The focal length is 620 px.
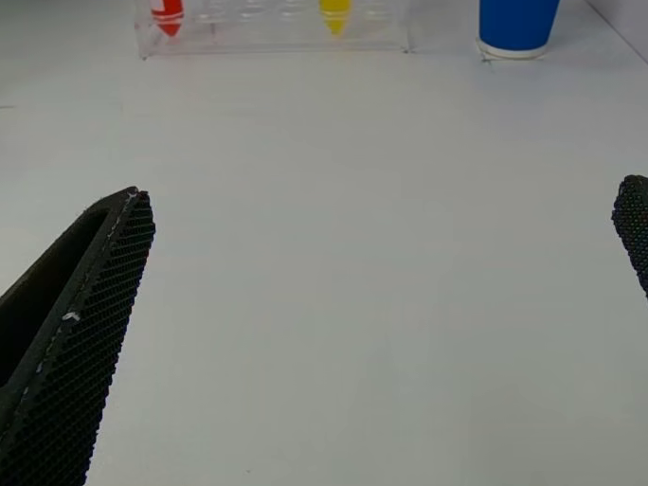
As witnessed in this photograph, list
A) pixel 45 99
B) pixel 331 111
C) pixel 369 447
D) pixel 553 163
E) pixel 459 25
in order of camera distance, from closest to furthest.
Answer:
pixel 369 447
pixel 553 163
pixel 331 111
pixel 45 99
pixel 459 25

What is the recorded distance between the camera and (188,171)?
40.0 centimetres

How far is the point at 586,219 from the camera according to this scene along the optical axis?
0.348 m

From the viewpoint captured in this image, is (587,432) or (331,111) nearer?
(587,432)

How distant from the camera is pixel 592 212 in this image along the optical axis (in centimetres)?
35.3

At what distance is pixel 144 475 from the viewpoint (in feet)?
0.778

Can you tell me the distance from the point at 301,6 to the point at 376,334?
1.129ft

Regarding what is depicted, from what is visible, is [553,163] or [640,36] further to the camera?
[640,36]

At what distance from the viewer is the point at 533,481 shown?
0.229 metres

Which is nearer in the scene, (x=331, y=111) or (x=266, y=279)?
(x=266, y=279)

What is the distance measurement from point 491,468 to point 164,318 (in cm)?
16.3

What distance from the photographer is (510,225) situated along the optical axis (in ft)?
1.134

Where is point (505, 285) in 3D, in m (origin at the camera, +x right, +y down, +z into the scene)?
(0.091, 0.021, 0.309)

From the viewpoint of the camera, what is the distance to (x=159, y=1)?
0.515 metres

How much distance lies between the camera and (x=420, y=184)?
0.380 metres

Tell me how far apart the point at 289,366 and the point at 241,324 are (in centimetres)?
3.5

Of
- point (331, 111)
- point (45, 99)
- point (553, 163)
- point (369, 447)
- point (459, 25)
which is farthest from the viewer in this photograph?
point (459, 25)

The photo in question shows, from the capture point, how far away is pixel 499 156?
40.0 centimetres

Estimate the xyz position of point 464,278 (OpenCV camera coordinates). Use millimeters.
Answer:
(72, 18, 314)

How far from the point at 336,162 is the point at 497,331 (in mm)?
166

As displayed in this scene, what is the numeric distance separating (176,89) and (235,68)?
57mm

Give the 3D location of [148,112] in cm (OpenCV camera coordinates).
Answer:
(-13.2, -9.9, 46.4)

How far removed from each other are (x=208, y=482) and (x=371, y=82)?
1.134 feet
